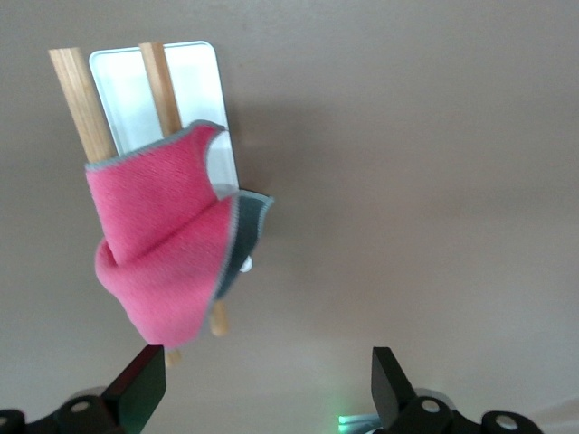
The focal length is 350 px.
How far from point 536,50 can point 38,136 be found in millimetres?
487

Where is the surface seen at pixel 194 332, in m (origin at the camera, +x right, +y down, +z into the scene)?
(-0.080, 0.091, 0.286)

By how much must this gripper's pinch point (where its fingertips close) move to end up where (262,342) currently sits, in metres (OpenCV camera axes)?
(-0.030, 0.103, 0.312)

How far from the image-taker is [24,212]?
357mm

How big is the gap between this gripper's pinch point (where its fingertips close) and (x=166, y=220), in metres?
0.128

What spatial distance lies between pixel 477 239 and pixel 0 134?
20.71 inches

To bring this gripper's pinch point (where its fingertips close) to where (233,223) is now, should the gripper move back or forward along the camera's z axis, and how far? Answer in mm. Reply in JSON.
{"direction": "forward", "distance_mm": 103}

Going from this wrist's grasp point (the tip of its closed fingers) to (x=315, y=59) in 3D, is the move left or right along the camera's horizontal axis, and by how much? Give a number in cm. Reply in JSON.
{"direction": "right", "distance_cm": 3.2}

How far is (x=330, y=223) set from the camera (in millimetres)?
405

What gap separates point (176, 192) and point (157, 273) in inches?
2.29

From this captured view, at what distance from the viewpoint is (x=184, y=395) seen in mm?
507

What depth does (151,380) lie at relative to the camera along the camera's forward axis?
13.7 centimetres

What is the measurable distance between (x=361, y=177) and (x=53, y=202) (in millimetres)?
322

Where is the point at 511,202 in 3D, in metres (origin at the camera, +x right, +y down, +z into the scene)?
(0.265, -0.022, 0.420)

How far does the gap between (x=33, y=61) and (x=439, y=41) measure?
36.4 cm

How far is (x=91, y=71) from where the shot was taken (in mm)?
302

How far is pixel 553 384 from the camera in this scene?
59.9 centimetres

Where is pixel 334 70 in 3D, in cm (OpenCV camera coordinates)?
(4.0, -14.2, 33.0)

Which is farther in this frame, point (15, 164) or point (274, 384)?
point (274, 384)

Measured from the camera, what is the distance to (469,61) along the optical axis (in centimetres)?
34.0

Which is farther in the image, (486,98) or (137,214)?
(486,98)

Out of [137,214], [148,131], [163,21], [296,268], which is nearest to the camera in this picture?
[137,214]

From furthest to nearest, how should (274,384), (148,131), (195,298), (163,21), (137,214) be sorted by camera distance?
(274,384) → (148,131) → (163,21) → (195,298) → (137,214)

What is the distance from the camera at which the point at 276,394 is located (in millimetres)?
529

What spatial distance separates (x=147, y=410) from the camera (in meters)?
0.130

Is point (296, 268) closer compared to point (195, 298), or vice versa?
point (195, 298)

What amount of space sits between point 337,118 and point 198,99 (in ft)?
0.445
